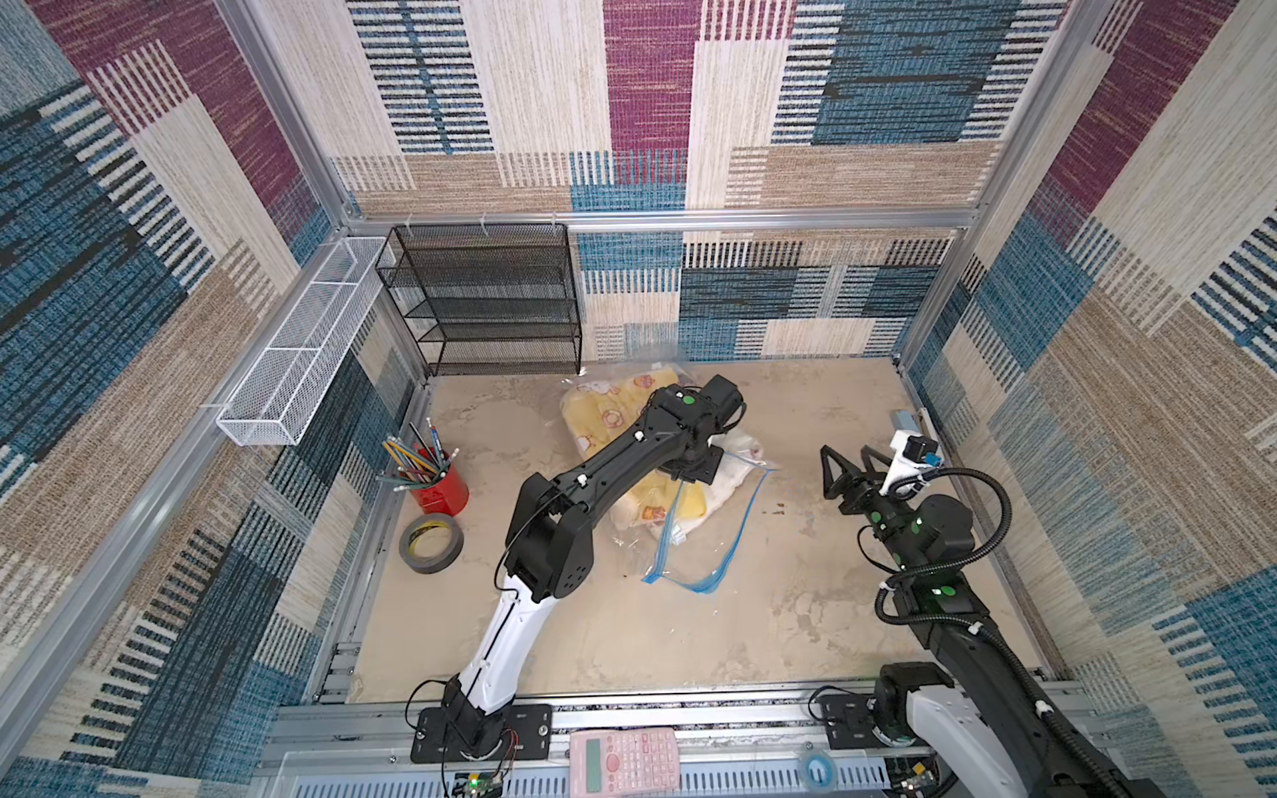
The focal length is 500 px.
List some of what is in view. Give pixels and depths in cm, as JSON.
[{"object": "black wire mesh shelf", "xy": [470, 295], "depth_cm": 110.7}, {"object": "red pencil cup", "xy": [453, 495], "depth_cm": 97.5}]
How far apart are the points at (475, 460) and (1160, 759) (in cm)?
117.6
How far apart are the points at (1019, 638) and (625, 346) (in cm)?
94.5
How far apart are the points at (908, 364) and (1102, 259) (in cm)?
54.0
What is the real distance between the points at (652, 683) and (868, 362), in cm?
90.2
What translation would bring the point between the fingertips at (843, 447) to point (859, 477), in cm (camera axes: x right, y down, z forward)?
-1.4, 3.5, -9.1
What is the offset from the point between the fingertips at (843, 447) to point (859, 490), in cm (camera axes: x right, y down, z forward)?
-1.5, 5.2, -9.4
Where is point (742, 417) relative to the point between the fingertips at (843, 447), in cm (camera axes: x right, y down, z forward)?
-15.8, -4.8, -0.7
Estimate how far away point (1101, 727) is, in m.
0.75
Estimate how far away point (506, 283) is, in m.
1.09
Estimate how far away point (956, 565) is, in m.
0.60
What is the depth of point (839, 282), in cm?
110.5
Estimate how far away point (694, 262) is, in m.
1.06
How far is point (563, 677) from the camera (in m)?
0.81
